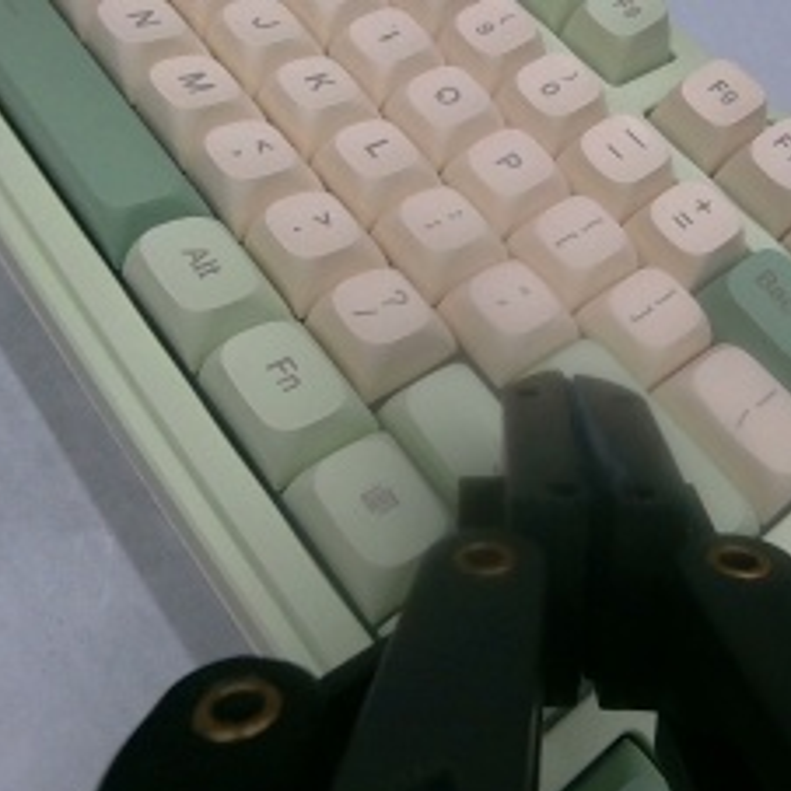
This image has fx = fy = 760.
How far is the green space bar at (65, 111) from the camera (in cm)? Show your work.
Actual size ≈ 1.8 cm
Opposite edges: (22, 142), (108, 81)
Size in pixels = sqrt((108 - 22)^2 + (142 - 81)^2) = 105 px
Distance = focal length * actual size / size in pixels = 760 * 1.8 / 105 = 13.0 cm
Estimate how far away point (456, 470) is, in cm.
10.5
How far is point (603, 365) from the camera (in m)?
0.12
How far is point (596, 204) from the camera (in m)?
0.13
